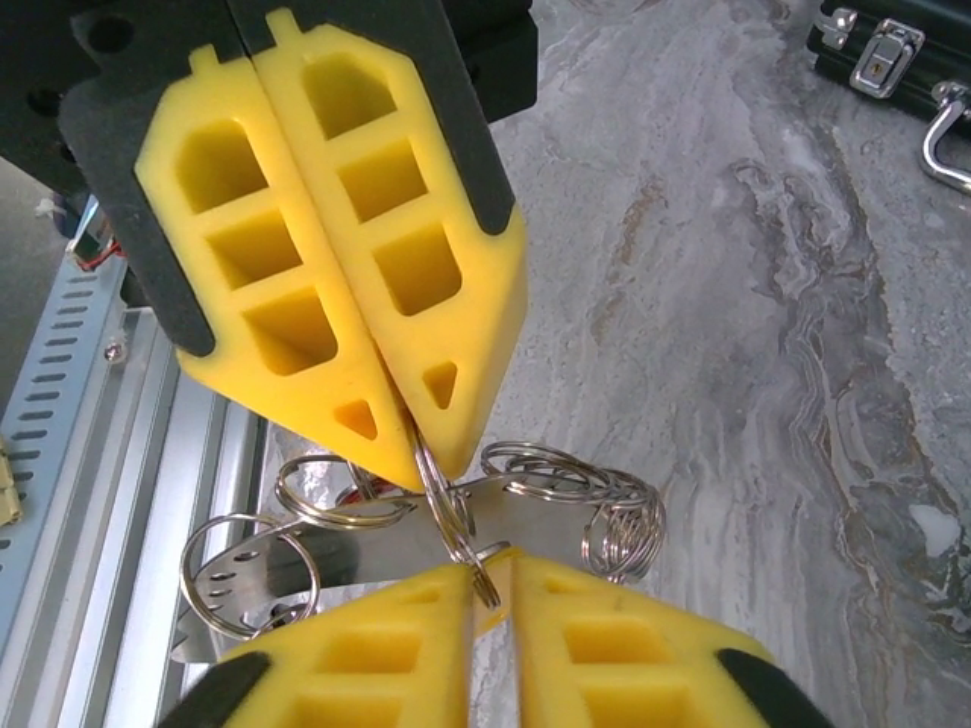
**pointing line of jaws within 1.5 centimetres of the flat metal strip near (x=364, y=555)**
No

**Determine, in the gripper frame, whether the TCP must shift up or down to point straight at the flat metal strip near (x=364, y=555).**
Down

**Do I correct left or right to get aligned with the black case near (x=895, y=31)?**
Right

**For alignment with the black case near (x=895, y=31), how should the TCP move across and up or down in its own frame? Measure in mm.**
Right 233 millimetres and up 101 millimetres

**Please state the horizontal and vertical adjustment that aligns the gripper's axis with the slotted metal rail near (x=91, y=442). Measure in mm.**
Left 196 millimetres and down 87 millimetres

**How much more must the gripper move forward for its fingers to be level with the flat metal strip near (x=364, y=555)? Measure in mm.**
30 millimetres

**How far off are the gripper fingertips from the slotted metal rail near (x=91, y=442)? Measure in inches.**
11.0 inches

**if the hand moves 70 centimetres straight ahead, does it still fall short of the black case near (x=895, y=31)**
No

